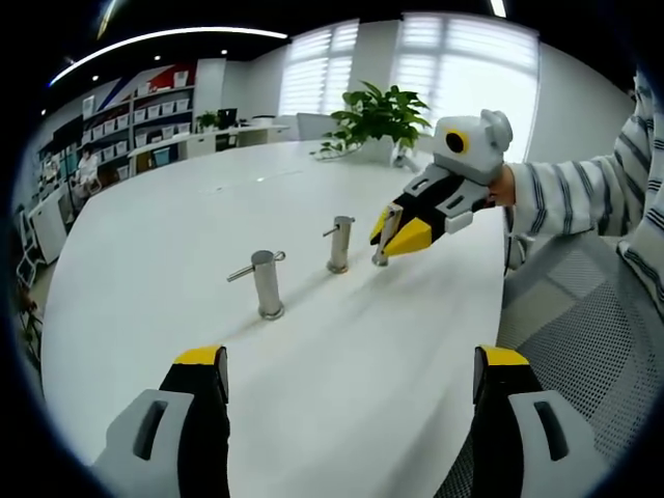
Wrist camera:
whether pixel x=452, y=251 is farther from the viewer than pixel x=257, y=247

yes

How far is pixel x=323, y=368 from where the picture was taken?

Looks like 0.16 m.

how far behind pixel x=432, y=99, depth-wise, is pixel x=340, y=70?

0.51 m.

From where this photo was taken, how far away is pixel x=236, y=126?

Pixel x=236, y=126 sits about 2.75 m away.

